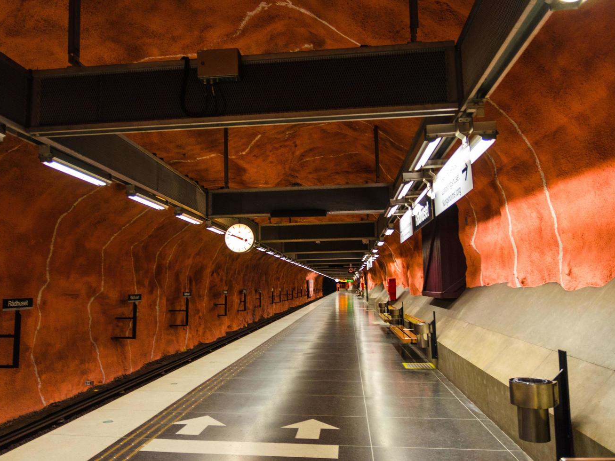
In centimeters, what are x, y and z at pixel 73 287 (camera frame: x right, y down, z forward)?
(-417, 101, 732)

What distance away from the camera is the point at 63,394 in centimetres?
689

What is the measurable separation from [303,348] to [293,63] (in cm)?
876

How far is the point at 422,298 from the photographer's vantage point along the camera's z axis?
13007 mm

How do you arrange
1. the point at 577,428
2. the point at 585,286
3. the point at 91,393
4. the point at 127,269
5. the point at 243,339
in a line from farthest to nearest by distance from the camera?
the point at 243,339 → the point at 127,269 → the point at 91,393 → the point at 585,286 → the point at 577,428

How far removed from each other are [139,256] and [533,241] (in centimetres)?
813

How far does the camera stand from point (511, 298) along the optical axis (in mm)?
5824

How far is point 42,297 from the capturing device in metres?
6.50

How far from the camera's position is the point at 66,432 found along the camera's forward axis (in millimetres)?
4858

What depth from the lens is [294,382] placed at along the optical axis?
7.22 m

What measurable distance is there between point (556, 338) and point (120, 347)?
820cm

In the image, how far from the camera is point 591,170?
12.6 feet

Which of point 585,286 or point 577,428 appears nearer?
point 577,428

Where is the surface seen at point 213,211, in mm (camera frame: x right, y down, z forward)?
(-2219, -448, 9764)

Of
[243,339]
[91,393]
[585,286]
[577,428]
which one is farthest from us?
[243,339]

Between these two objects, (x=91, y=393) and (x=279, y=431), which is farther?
(x=91, y=393)

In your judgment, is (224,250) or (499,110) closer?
(499,110)

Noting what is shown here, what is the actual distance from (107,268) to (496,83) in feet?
26.0

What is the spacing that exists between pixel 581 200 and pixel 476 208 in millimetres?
3294

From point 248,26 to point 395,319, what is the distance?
10405 mm

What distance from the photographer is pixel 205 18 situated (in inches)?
170

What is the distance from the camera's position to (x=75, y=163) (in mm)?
4896

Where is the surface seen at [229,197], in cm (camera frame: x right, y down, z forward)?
(-180, -75, 956)
